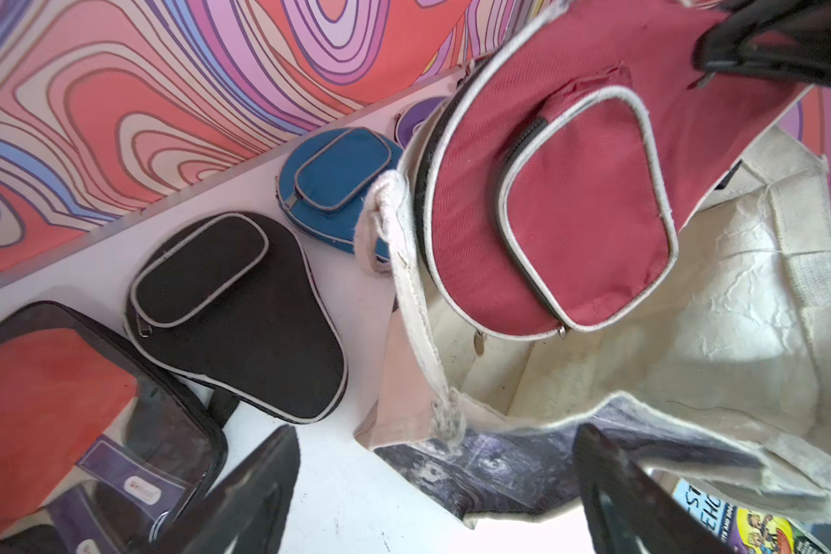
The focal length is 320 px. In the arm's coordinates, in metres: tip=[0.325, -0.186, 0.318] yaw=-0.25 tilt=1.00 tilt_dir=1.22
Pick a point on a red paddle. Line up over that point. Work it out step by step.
Red paddle: pixel (87, 391)
Spot straight below the gripper: (392, 455)
Offset right in the image ≈ -0.308 m
Offset up in the image ≈ 0.051 m
Image right, in the arm's axes = (cos(yaw), sin(yaw)) = (cos(-0.25), sin(-0.25)) = (0.969, -0.247)
Image up, in the arm's axes = (-sin(yaw), cos(yaw)) = (0.247, 0.969)
Move = offset right × image right + offset up × image up = -0.308 × (0.969, -0.247) + 0.051 × (0.247, 0.969) = (-0.286, 0.125) m
Target = tip + move = (0.325, -0.186) + (-0.286, 0.125) = (0.039, -0.061) m
Length of the move = √((-0.286)² + 0.125²) = 0.312 m
Lined up already (within 0.02 m)? 0.312 ≥ 0.02, so no
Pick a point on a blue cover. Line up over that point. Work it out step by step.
Blue cover: pixel (329, 171)
Spot straight below the gripper: (392, 455)
Offset right in the image ≈ -0.112 m
Offset up in the image ≈ 0.334 m
Image right, in the arm's axes = (cos(yaw), sin(yaw)) = (cos(-0.25), sin(-0.25)) = (0.969, -0.247)
Image up, in the arm's axes = (-sin(yaw), cos(yaw)) = (0.247, 0.969)
Move = offset right × image right + offset up × image up = -0.112 × (0.969, -0.247) + 0.334 × (0.247, 0.969) = (-0.026, 0.351) m
Target = tip + move = (0.325, -0.186) + (-0.026, 0.351) = (0.299, 0.165) m
Length of the move = √((-0.026)² + 0.351²) = 0.352 m
Lined up already (within 0.02 m)? 0.352 ≥ 0.02, so no
